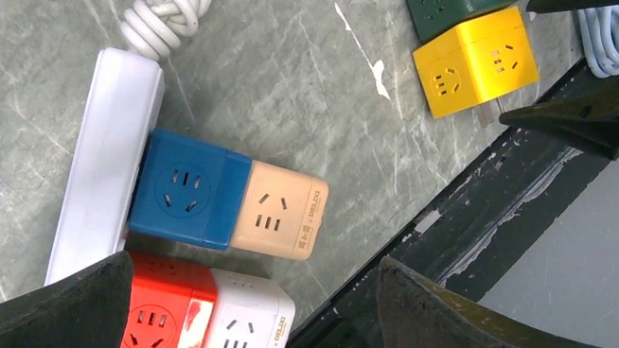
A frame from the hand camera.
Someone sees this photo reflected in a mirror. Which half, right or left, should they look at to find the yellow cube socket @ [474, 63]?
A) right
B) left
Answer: B)
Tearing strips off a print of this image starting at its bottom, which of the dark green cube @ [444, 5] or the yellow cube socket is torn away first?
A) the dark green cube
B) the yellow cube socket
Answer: B)
